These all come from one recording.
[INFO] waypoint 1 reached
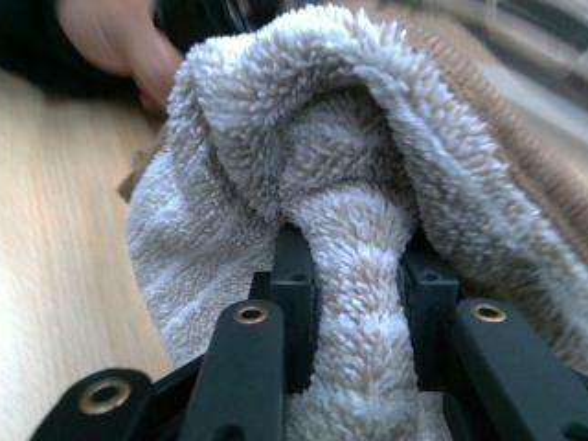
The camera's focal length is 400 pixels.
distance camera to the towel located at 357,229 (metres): 0.080
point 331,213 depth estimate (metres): 0.082
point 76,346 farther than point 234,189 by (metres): 0.057
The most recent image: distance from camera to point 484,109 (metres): 0.075
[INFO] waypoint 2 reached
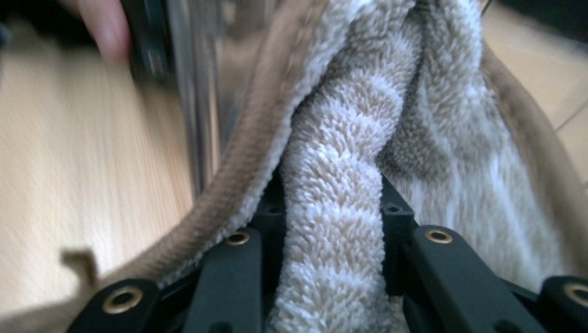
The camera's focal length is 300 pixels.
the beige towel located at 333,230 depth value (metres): 0.072
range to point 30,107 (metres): 0.172
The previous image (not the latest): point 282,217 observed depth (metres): 0.094
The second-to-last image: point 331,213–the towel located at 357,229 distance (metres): 0.006
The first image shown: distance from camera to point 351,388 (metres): 0.071
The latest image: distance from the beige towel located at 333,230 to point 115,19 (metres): 0.134
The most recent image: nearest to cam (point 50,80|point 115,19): point 115,19
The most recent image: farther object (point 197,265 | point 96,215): point 96,215
